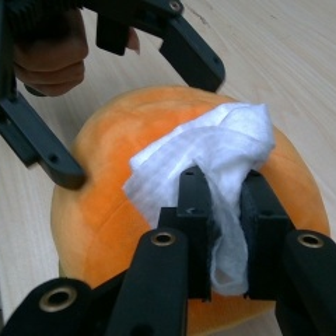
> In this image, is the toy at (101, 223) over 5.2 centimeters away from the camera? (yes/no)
yes
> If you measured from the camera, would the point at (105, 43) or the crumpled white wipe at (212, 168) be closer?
the crumpled white wipe at (212, 168)
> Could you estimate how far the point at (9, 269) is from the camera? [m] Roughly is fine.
approximately 0.20 meters
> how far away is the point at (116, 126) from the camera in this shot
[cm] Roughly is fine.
approximately 11 centimeters
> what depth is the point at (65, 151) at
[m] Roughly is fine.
approximately 0.12 meters
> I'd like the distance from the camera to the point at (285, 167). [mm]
approximately 113 millimeters
